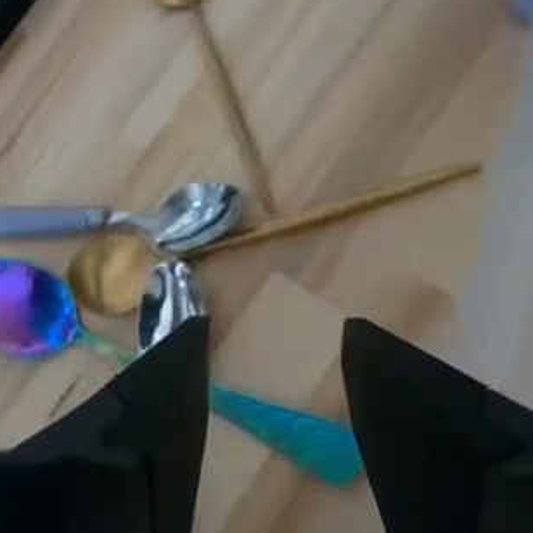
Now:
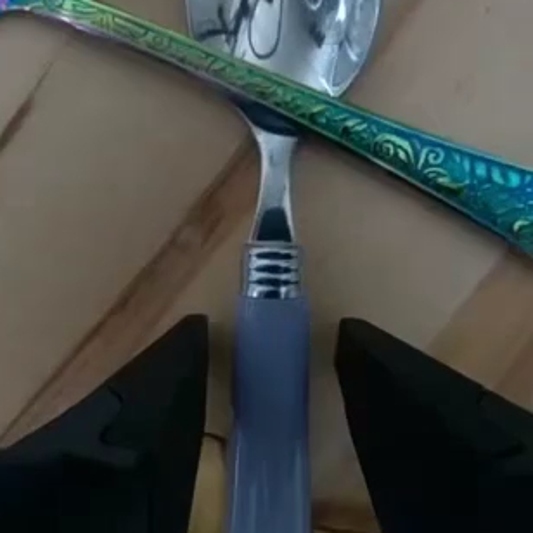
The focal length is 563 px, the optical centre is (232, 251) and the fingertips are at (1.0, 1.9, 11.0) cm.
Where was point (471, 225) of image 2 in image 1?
[252, 435]
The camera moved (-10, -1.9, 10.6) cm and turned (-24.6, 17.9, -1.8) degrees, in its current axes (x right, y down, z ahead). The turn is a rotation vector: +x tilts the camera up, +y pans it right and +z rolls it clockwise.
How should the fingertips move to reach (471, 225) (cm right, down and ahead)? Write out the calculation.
Match in image 1: (252, 435)
Lens distortion: small
With the camera's turn undone = (252, 435) rotated by (24.6, -17.9, 1.8) degrees = (70, 185)
Shift in x = 70 - 471 = -401 px
Pixels from centre = 70 - 232 = -162 px
Depth = (focal length * move right - pixels from centre * move ahead) / shift = (563 * (-10) - (-162) * 10.6) / (-401) = (-5630 - (-1717.2)) / (-401) = -3912.8 / (-401) = 9.8 cm
Right of the camera = (x - centre x) * depth / focal length = (471 - 232) * 9.8 / 563 = 4.2 cm
Down from the camera = (y - centre y) * depth / focal length = (225 - 251) * 9.8 / 563 = -0.5 cm
Offset = (right, down, depth) - fingertips = (4.2, -0.5, 9.8) - (1.0, 1.9, 11.0) = (3.2, -2.4, -1.2) cm
Would the fingertips close on that exact spot? no
